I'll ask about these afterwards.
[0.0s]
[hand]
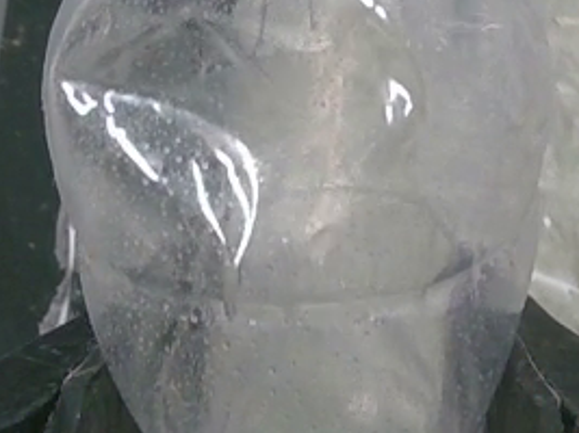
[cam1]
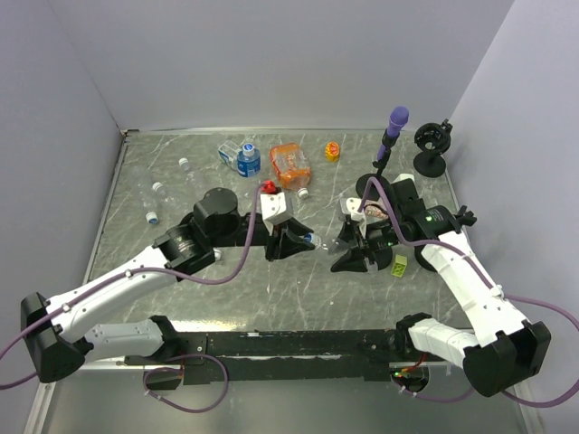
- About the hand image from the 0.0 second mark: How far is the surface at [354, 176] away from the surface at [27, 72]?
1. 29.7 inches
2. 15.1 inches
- 2.
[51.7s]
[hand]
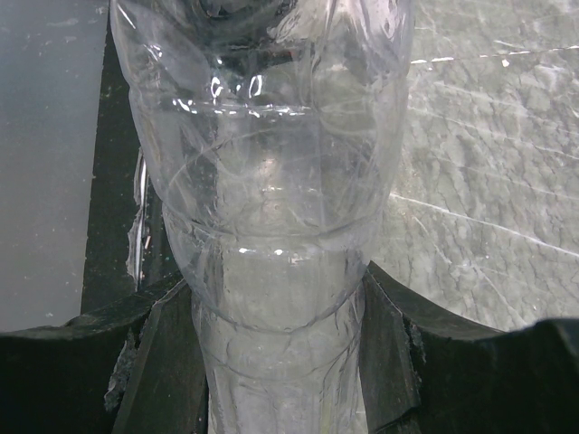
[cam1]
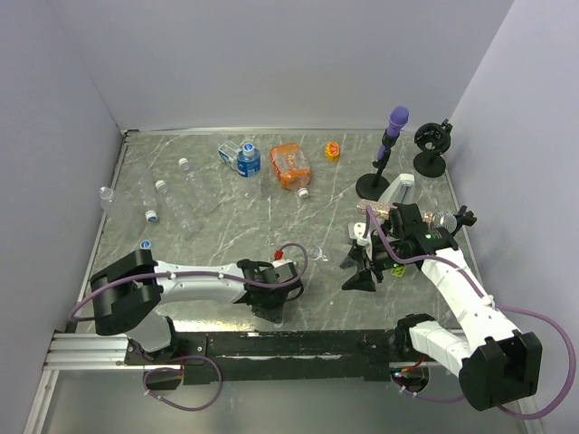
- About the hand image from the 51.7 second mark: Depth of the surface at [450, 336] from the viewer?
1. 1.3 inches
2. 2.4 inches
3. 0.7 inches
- 2.
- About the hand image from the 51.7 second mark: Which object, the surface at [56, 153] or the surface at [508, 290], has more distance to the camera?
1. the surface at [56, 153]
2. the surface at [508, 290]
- 1.
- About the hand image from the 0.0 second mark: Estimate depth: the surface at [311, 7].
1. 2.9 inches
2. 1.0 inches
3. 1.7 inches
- 1.
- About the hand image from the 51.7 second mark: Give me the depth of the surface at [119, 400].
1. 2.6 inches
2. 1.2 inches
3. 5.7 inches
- 1.
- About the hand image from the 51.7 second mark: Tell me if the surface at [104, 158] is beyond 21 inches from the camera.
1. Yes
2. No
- 2.
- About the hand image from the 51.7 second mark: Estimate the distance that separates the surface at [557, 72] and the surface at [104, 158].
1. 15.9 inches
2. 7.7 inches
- 1.
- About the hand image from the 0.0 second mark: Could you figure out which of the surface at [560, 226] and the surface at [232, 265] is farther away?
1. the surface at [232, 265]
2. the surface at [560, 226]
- 2.
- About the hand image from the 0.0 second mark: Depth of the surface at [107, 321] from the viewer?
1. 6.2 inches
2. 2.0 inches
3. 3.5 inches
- 3.
